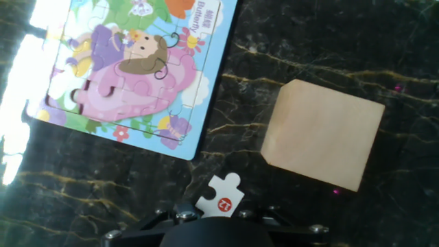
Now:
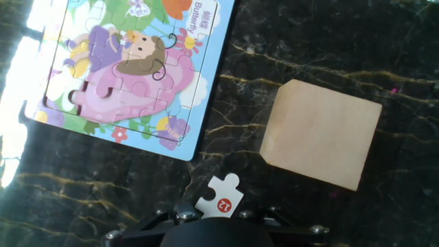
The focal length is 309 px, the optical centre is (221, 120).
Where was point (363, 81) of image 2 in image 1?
[365, 80]
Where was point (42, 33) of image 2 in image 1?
[45, 31]
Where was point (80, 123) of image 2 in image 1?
[82, 122]
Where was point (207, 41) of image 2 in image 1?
[209, 40]
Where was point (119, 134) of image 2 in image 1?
[121, 133]
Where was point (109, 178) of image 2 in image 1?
[110, 176]
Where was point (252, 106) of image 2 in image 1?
[253, 106]
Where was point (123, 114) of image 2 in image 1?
[125, 113]
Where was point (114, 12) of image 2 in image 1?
[117, 11]
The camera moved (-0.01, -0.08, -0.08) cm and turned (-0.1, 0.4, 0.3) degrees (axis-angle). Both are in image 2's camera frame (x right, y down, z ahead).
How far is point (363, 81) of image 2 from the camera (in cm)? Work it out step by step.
Match in image 1: (365, 80)
Lens distortion: small
Corrected for the turn = (365, 80) rotated by (0.1, -0.4, -0.3) degrees = (362, 79)
Parallax in y = 79 − 81 = -2 px, too small to triangulate
Depth ≈ 25.8 cm
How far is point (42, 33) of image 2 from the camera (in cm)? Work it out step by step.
Match in image 1: (45, 31)
Lens distortion: small
Corrected for the turn = (45, 31) rotated by (0.1, -0.4, -0.3) degrees = (42, 31)
Parallax in y = 31 − 33 = -2 px, too small to triangulate
Depth ≈ 26.5 cm
